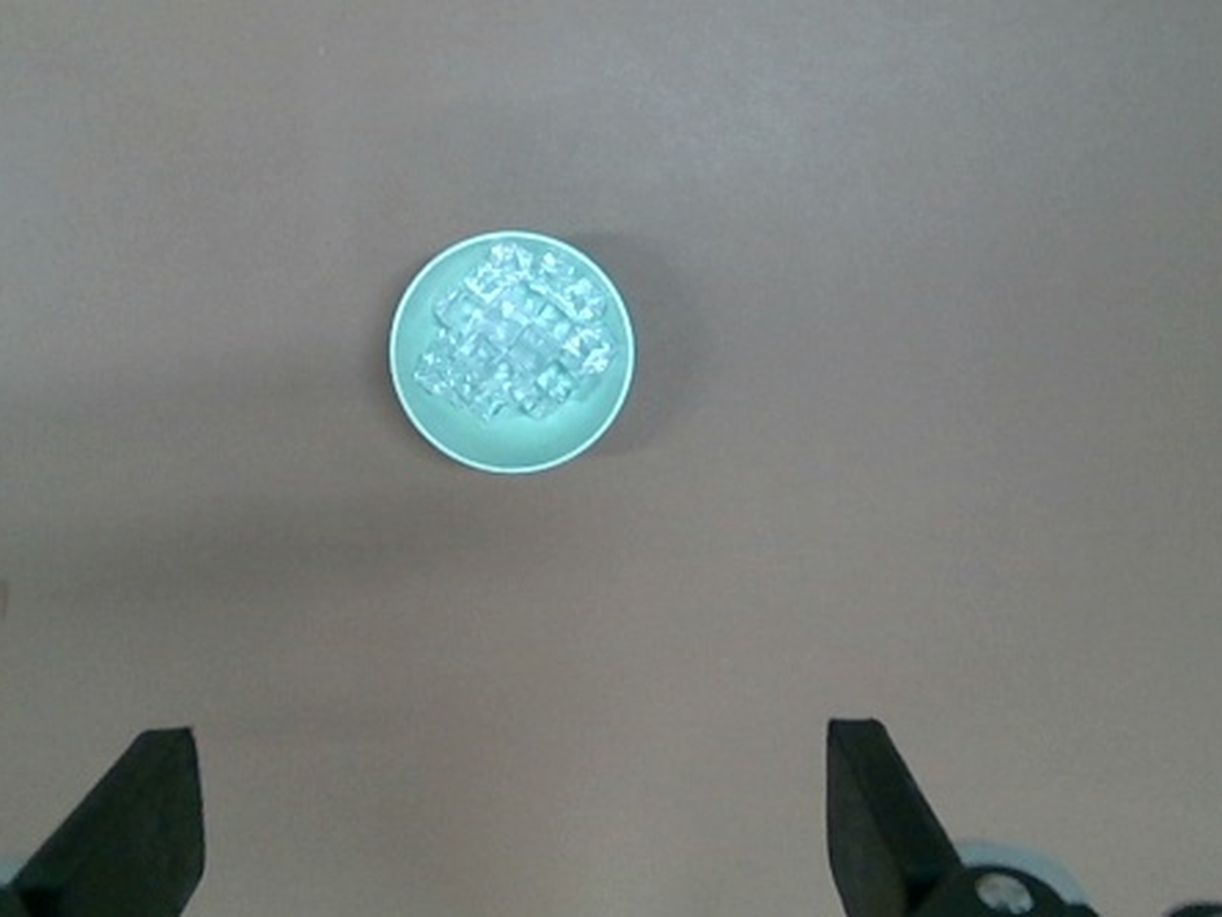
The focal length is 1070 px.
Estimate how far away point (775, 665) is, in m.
0.664
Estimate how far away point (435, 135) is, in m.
0.618
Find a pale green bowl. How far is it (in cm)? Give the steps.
Location: (514, 446)
Opposite edges: (391, 351), (632, 351)
Size in the image = 632 - 391 = 241 px
True size ≈ 13.5 cm
Depth = focal length · true size / size in the image = 1070 · 13.5 / 241 = 59.9 cm
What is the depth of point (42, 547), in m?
0.645
